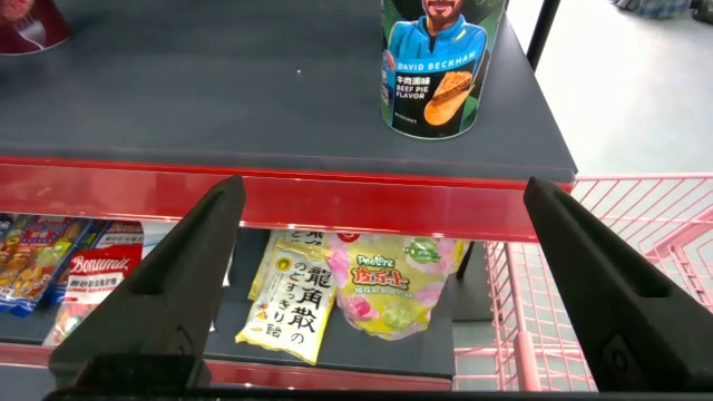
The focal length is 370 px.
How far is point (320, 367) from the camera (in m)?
0.549
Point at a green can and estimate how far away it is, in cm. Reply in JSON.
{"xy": [439, 32], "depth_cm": 18.7}
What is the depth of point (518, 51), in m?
0.311
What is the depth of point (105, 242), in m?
0.662
